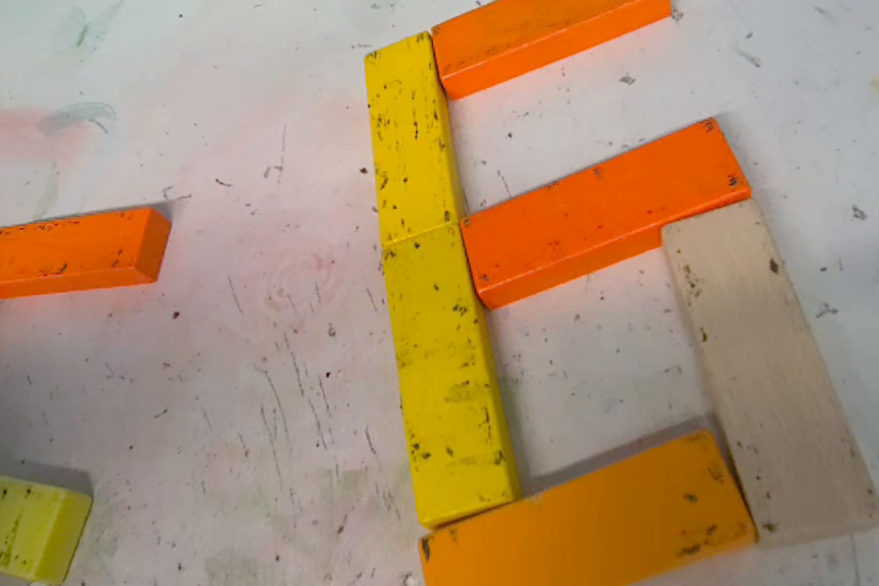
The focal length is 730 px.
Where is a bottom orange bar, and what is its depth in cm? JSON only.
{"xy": [586, 539], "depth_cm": 19.4}
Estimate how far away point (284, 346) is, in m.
0.274
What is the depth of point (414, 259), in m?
0.253
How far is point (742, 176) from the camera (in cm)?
22.4
